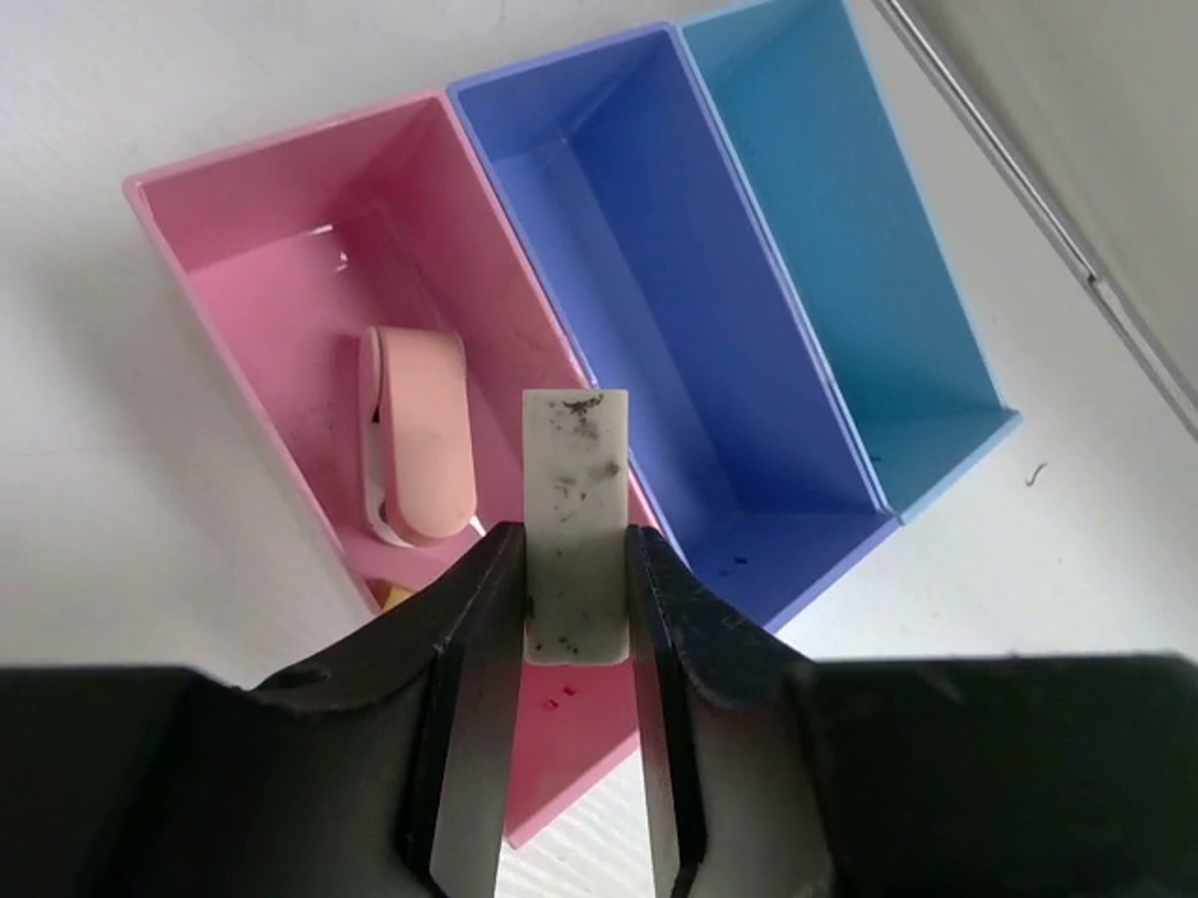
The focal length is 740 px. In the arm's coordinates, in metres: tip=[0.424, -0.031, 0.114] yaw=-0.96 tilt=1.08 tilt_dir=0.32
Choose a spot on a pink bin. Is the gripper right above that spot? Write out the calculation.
Pink bin: at (309, 234)
Spot straight below the gripper: (575, 539)
Error right in the image ≈ -0.045 m
Error up in the image ≈ 0.095 m
Image right, in the arm's axes = (cos(yaw), sin(yaw)) = (cos(-0.96), sin(-0.96)) = (0.574, -0.819)
Image up, in the arm's axes = (-sin(yaw), cos(yaw)) = (0.819, 0.574)
Move = error right × image right + error up × image up = -0.045 × (0.574, -0.819) + 0.095 × (0.819, 0.574) = (0.052, 0.091) m
New position = tip + move = (0.424, -0.031) + (0.052, 0.091) = (0.476, 0.060) m
Distance to move = √(0.052² + 0.091²) = 0.105 m
Lined up (within 0.02 m)? 0.105 ≥ 0.02, so no
